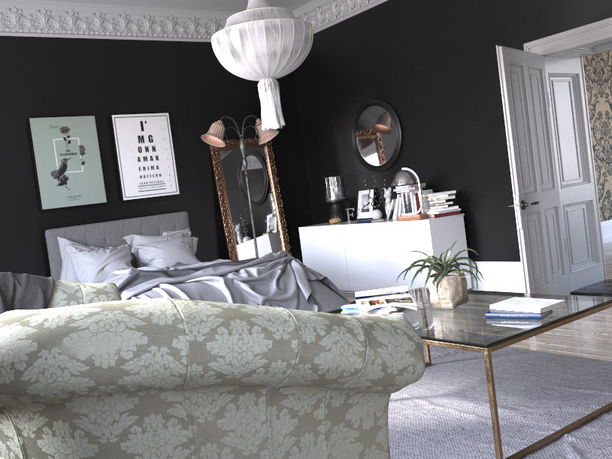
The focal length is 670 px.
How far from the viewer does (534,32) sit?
6569 mm

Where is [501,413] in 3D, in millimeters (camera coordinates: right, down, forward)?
(1063, 1004, 3670)

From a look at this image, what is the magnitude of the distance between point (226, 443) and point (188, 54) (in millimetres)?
7670

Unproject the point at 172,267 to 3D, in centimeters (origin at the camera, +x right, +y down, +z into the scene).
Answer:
(-138, 39, 689)

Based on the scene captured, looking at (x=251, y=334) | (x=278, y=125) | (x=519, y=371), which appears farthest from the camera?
(x=278, y=125)

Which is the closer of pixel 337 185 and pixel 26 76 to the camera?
pixel 26 76

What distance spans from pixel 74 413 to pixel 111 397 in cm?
11

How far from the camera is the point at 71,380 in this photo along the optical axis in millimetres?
1472

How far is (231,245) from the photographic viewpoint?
349 inches

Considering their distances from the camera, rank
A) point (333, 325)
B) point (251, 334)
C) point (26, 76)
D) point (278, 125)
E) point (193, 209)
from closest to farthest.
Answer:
point (251, 334) < point (333, 325) < point (278, 125) < point (26, 76) < point (193, 209)

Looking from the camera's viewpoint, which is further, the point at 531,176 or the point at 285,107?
the point at 285,107

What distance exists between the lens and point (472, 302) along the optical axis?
3.98 m

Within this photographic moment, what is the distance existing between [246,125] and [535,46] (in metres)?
4.11

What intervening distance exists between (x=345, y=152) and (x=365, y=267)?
1.83m

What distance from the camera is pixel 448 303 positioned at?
151 inches

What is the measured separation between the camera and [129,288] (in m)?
5.91

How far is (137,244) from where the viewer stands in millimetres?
7965

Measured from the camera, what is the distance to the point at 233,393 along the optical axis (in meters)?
1.76

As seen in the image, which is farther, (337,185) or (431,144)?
(337,185)

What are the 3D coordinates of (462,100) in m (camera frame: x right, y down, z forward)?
(1.72, -1.43, 7.39)

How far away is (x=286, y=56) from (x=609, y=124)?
7368mm

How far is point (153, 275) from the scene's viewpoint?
6149mm

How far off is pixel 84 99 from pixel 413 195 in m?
4.07
